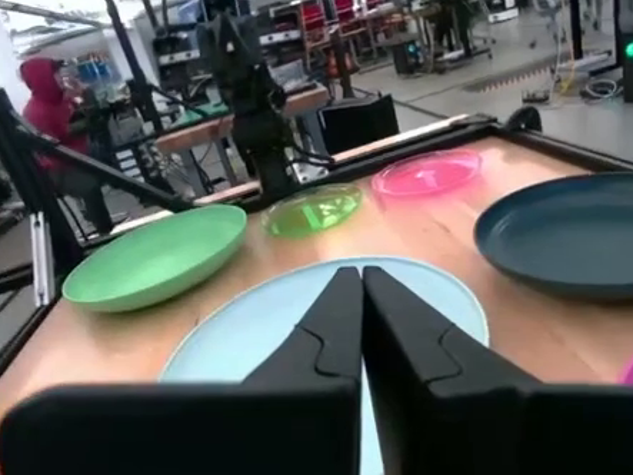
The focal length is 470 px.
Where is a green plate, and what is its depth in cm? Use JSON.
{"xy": [173, 252], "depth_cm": 67.0}
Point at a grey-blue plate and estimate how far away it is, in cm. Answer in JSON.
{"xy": [615, 236], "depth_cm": 40.7}
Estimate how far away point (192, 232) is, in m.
0.691
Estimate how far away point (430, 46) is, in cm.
485.6
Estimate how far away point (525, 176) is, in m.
0.582
